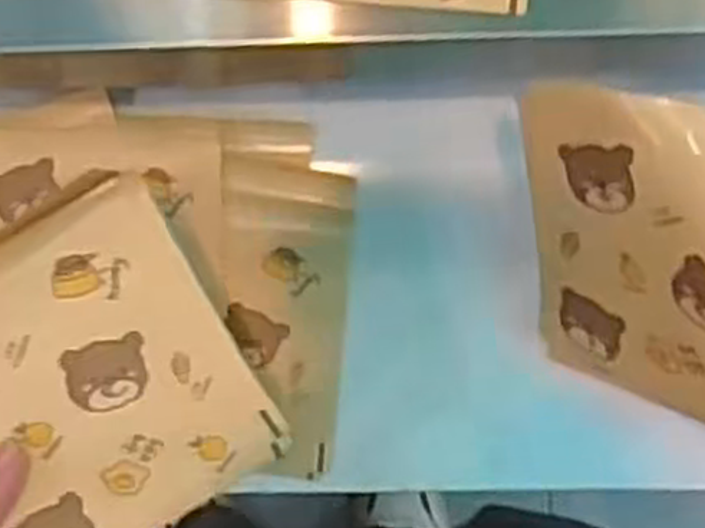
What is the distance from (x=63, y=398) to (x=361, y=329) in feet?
0.610

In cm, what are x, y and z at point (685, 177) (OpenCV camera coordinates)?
(12.9, -3.3, 45.2)

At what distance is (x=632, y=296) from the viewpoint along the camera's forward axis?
497 mm

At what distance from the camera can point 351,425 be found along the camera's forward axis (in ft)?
1.914

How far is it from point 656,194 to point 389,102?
177 mm

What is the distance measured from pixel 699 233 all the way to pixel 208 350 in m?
0.202

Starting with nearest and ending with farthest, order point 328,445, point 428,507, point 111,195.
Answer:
point 111,195 < point 328,445 < point 428,507

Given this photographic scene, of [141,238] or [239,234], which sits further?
[239,234]

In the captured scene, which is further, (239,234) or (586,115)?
(239,234)

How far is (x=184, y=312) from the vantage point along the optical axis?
1.513ft

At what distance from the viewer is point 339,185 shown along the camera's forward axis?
1.949ft

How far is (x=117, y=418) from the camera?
46.1 centimetres

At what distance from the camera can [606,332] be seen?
0.526m

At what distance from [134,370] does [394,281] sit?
0.180 m

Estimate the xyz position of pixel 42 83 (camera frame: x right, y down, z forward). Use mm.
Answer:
(-165, -95, 589)

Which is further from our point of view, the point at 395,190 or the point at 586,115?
the point at 395,190

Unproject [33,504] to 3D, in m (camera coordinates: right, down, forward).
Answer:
(-0.133, 0.100, 0.454)

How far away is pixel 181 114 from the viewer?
594mm

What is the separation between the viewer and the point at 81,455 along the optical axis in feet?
1.504

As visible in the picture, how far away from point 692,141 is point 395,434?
22.2 cm

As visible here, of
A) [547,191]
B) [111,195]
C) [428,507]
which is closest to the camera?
[111,195]

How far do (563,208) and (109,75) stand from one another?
0.248 metres

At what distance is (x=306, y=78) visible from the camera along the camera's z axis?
1.940 ft
